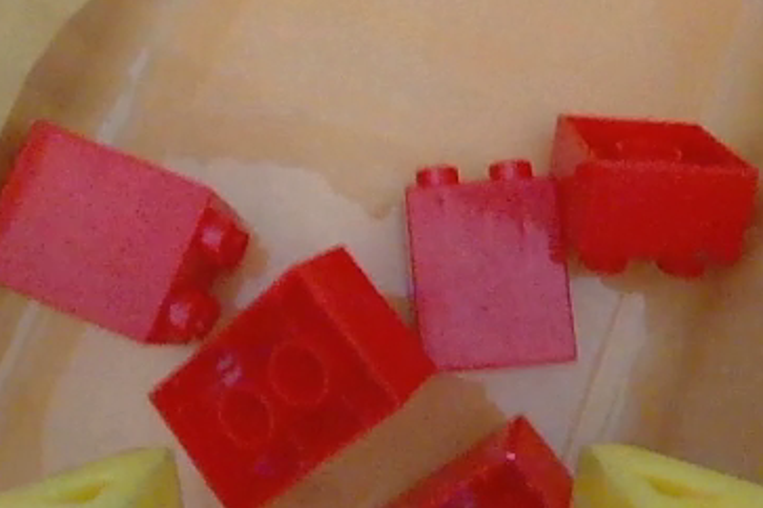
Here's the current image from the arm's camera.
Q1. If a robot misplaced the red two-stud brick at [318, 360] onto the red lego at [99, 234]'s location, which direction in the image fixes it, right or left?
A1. right

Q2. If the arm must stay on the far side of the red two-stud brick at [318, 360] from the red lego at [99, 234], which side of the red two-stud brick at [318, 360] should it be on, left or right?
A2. right

